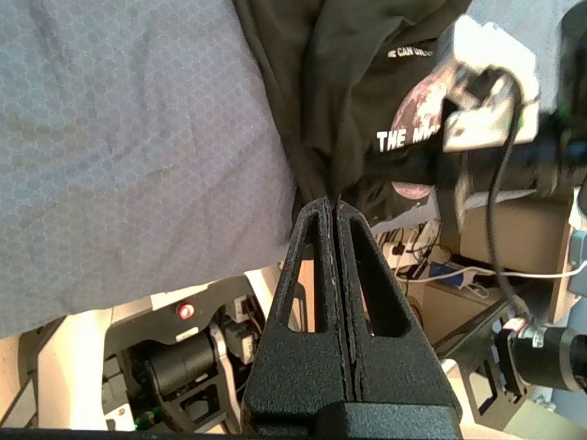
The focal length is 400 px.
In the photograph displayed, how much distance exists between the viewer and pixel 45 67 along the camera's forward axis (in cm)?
20.9

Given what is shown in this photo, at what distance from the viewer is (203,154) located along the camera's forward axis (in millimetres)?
269

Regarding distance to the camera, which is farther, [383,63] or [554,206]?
[554,206]

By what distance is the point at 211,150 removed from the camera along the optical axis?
0.27m

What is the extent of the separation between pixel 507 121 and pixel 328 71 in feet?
0.43

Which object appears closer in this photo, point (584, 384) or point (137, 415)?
point (584, 384)

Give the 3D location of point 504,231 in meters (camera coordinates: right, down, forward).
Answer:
(0.727, 0.040, 1.367)

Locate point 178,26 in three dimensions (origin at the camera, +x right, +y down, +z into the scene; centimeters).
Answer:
(-7.0, -11.8, 24.3)

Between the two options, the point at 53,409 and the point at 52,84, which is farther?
the point at 53,409

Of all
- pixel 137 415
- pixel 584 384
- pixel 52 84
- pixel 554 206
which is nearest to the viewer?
pixel 52 84

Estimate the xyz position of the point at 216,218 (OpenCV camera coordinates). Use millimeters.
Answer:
(-58, -1, 295)

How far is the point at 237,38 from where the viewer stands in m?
0.27

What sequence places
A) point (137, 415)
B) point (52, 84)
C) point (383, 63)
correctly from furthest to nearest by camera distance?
point (137, 415)
point (383, 63)
point (52, 84)

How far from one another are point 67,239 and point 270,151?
0.15m

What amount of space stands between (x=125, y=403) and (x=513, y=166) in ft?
2.16

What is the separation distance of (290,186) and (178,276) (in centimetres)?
11.4

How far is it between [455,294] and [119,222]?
1340 mm

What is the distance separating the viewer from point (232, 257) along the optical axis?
0.33 metres

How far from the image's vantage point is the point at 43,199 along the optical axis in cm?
21.9

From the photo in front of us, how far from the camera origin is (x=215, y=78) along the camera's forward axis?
0.26 meters

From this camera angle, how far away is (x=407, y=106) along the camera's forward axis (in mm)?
361

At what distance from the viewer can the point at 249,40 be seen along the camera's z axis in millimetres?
268
